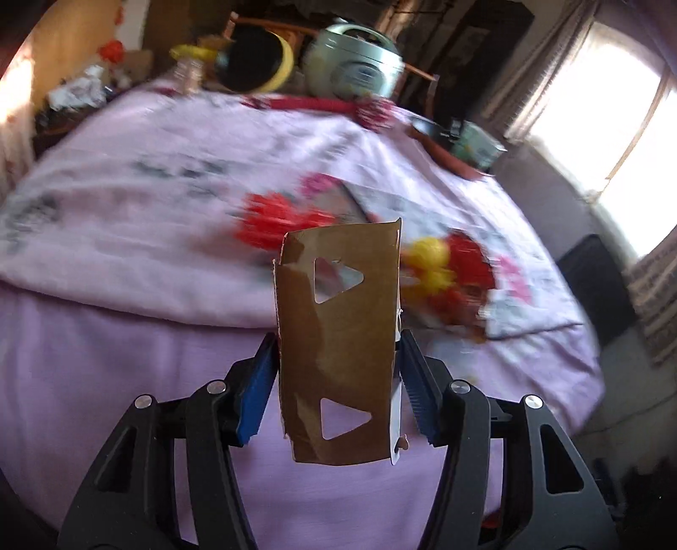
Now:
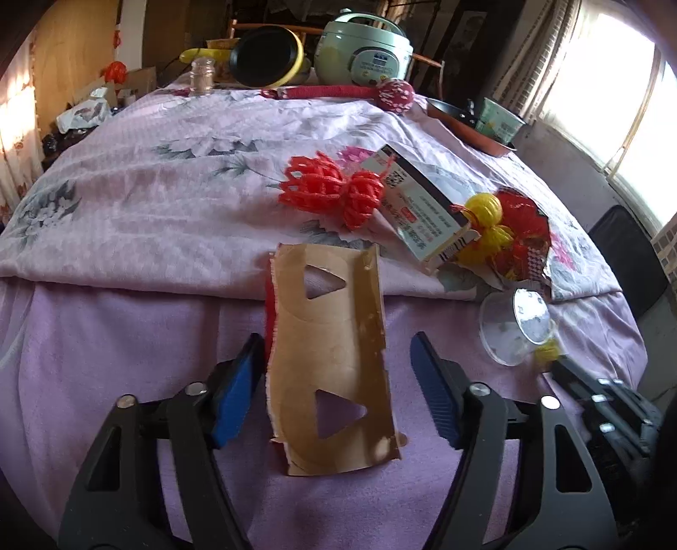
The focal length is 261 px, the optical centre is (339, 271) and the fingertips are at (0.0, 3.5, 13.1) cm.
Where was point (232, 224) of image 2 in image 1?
[194, 253]
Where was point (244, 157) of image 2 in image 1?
[209, 182]
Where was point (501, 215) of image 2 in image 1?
[446, 258]
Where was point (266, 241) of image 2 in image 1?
[222, 274]
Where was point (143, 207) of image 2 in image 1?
[116, 227]
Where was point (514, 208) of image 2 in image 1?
[461, 253]
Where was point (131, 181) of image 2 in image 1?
[107, 197]
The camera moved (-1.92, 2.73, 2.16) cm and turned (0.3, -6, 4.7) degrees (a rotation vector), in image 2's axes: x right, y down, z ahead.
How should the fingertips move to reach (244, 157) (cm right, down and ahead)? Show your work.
Same point in image 1: (209, 182)
Lens distortion: too large to triangulate
Depth ≈ 21.2 cm
Right of the camera ≈ -8.7 cm
Down from the camera ≈ -10.4 cm
Offset = (right, down, depth) - fingertips = (-8.7, -10.4, 21.2) - (0.0, 3.5, 13.1) = (-8.7, -13.9, 8.1) cm
Would the fingertips close on that exact spot? no
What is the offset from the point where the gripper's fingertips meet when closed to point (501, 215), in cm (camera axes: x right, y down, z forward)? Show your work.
Same point in image 1: (446, 258)
Lens distortion: too large to triangulate
Depth ≈ 17.2 cm
Right of the camera ≈ 12.6 cm
Down from the camera ≈ -4.3 cm
Offset = (right, down, depth) - fingertips = (12.6, -4.3, 17.2) - (0.0, 3.5, 13.1) = (12.6, -7.8, 4.1) cm
Would the fingertips close on that exact spot? no
